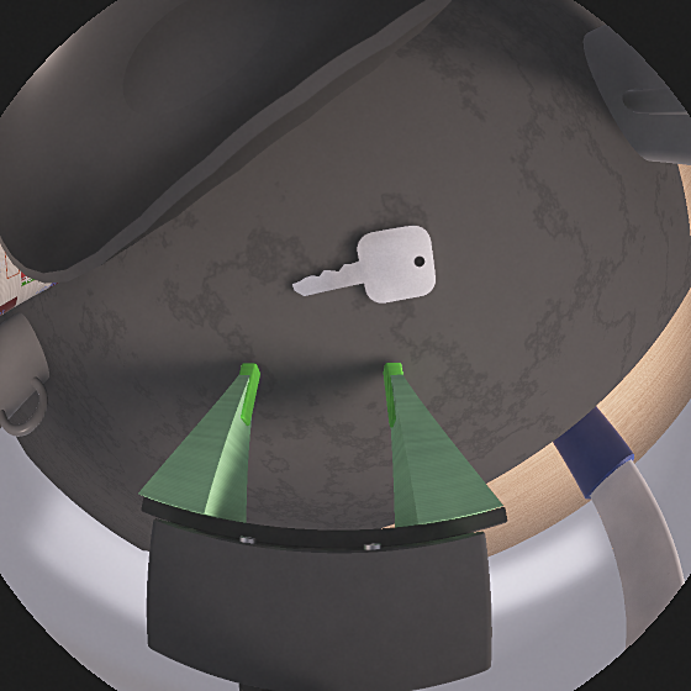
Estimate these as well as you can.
the camera and the key at (383,267) more than 7 cm apart? Return JSON. Answer: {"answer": true}
the camera and the spot at (474,159) more than 16 cm apart? Return JSON. Answer: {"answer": false}
the camera and the spot at (199,202) more than 15 cm apart? Return JSON. Answer: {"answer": false}
the camera and the spot at (300,133) more than 10 cm apart? Return JSON. Answer: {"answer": false}
the camera and the spot at (194,304) more than 20 cm apart? Return JSON. Answer: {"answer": false}
the camera and the spot at (490,228) more than 6 cm apart? Return JSON. Answer: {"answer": true}
Please tell me the depth of the spot at (265,86) as seen from the camera. Answer in centimetres. Return JSON. Answer: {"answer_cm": 5}
